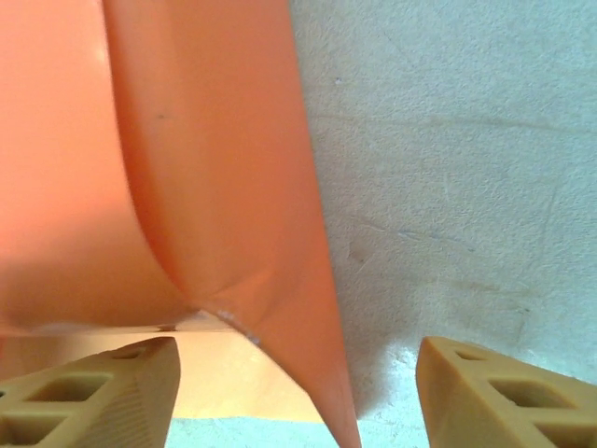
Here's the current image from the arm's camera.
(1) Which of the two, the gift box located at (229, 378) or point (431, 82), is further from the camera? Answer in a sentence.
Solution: Checking the gift box located at (229, 378) against point (431, 82), the farther from the camera turns out to be the gift box located at (229, 378).
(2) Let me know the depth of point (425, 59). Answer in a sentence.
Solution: The camera depth at point (425, 59) is 3.8 inches.
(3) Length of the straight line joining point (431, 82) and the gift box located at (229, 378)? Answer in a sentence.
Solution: The distance from point (431, 82) to the gift box located at (229, 378) is 4.6 inches.
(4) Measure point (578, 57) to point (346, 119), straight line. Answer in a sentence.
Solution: As the crow flies, point (578, 57) to point (346, 119) is 2.2 inches.
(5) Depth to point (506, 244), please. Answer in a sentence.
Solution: Point (506, 244) appears at a camera distance of 3.8 inches.
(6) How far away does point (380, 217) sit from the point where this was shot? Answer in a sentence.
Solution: The distance between the lens and point (380, 217) is 4.3 inches.
